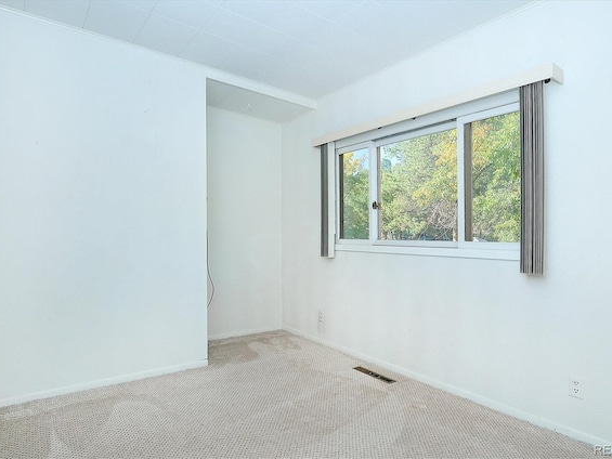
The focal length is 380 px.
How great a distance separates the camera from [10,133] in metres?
2.40

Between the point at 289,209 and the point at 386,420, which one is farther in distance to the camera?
the point at 289,209

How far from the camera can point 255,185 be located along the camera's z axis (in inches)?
163

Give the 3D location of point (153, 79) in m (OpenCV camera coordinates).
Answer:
(-1.14, -1.12, 2.90)

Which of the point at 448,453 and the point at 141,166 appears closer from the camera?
the point at 448,453

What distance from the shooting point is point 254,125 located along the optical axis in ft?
13.6

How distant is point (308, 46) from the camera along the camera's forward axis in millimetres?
2725

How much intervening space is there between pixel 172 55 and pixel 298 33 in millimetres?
1038

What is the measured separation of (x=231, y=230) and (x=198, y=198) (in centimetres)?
92

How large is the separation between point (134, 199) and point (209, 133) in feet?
4.28

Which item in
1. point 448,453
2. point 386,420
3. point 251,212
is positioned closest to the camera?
point 448,453

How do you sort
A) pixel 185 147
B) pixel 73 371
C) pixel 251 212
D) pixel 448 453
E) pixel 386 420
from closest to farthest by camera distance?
pixel 448 453 → pixel 386 420 → pixel 73 371 → pixel 185 147 → pixel 251 212

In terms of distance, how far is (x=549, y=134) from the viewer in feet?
6.75

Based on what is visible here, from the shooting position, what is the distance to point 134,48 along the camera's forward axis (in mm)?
2810

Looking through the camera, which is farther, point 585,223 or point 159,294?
point 159,294

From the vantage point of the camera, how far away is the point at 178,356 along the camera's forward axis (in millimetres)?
2976

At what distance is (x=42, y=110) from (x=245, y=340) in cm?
251

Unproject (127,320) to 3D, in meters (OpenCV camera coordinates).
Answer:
(-1.27, 0.65, 2.77)

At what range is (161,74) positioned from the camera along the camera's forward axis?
9.64ft

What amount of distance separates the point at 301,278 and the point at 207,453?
2.22 m

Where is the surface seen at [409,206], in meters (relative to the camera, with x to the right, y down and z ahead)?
(0.81, -0.18, 2.95)

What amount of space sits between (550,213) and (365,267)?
150cm

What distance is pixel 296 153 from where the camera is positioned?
13.4 ft
